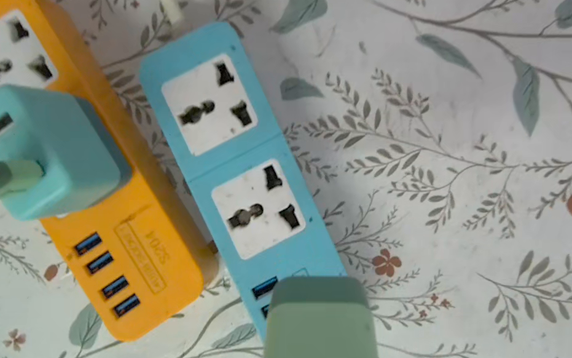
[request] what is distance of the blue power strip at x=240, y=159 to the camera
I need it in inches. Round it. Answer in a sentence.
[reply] The blue power strip at x=240, y=159 is at a depth of 8in.
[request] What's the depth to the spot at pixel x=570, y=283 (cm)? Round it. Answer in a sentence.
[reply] Relative to the camera, the spot at pixel x=570, y=283 sits at a depth of 22cm.
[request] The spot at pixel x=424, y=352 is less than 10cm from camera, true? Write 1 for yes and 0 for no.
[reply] 0
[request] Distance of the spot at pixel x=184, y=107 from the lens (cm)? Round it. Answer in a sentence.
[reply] The spot at pixel x=184, y=107 lies at roughly 19cm from the camera.
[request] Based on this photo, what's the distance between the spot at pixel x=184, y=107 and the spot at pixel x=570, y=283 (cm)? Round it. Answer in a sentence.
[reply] Going straight from the spot at pixel x=184, y=107 to the spot at pixel x=570, y=283 covers 22cm.
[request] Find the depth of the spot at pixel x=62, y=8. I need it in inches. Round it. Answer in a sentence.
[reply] The spot at pixel x=62, y=8 has a depth from the camera of 9in.
